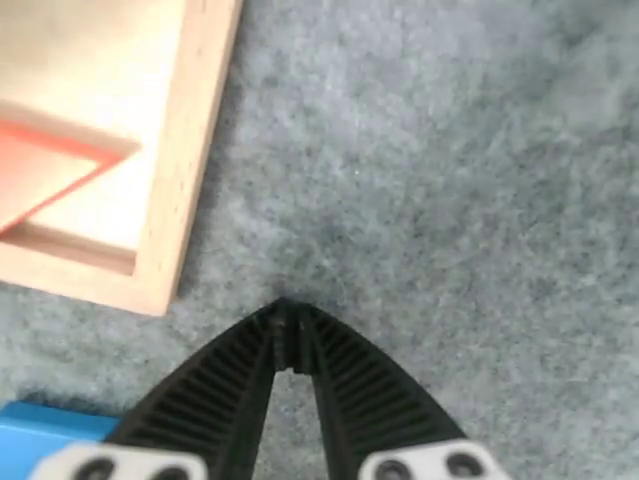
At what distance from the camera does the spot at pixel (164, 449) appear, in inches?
3.0 inches from the camera.

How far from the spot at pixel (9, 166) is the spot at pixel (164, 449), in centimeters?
My estimate is 7.1 centimeters.

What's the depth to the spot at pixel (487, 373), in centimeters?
Looks like 12.6 centimeters.

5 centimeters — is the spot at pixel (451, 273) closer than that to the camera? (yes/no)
no

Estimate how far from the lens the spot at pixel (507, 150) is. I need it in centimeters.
Roughly 10.7 centimeters.

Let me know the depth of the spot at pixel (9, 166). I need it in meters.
Depth: 0.100 meters.

